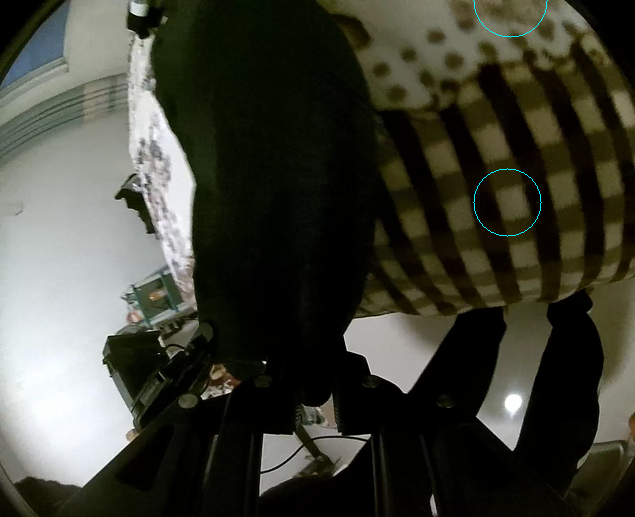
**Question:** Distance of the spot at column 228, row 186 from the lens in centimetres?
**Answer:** ~8.7cm

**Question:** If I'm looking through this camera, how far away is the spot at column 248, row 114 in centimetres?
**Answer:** ~7.3cm

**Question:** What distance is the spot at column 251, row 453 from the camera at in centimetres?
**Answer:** ~4.9cm

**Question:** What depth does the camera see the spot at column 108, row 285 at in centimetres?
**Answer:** ~132.2cm

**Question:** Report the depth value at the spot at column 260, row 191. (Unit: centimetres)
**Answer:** ~8.7cm

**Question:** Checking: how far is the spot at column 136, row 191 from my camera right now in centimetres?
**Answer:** ~125.7cm

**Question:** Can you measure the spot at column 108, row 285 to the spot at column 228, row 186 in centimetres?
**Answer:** ~196.4cm

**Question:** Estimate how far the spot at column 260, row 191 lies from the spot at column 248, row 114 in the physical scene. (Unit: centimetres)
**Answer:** ~3.1cm

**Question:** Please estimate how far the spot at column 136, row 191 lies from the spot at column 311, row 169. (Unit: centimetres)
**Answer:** ~177.9cm

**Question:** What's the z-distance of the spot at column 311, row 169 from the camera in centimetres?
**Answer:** ~8.1cm

